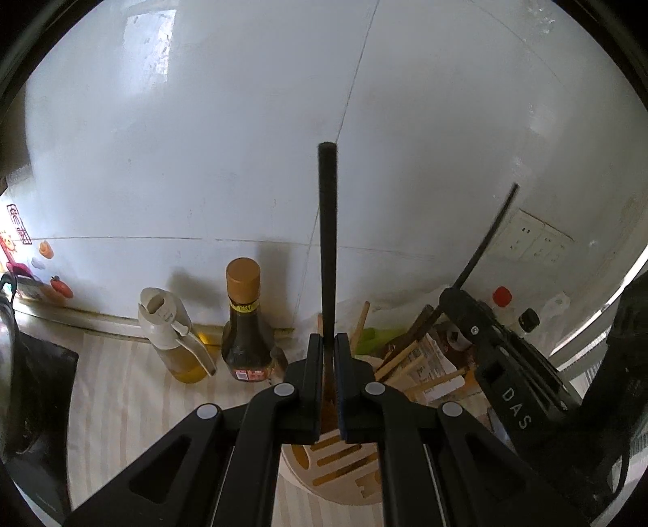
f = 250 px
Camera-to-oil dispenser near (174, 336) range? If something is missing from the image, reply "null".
About 241 mm.
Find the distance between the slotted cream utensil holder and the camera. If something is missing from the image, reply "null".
About 153 mm.
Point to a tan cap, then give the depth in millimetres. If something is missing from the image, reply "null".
(244, 281), 214 mm
